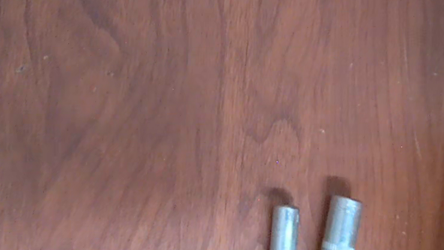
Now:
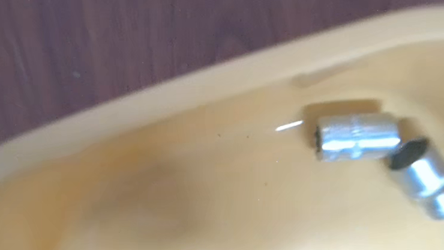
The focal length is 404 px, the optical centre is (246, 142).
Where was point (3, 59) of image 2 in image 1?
[405, 47]
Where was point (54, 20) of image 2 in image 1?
[440, 34]
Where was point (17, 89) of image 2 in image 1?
[408, 69]
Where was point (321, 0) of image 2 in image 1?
out of view
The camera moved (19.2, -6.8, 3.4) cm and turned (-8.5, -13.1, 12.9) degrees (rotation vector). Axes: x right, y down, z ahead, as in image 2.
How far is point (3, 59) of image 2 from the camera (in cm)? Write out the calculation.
Match in image 1: (405, 47)
Lens distortion: small, but non-square pixels can throw off triangulation
Depth ≈ 13.8 cm
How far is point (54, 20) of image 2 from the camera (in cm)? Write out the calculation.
Match in image 1: (440, 34)
Lens distortion: small, but non-square pixels can throw off triangulation
Depth ≈ 13.7 cm
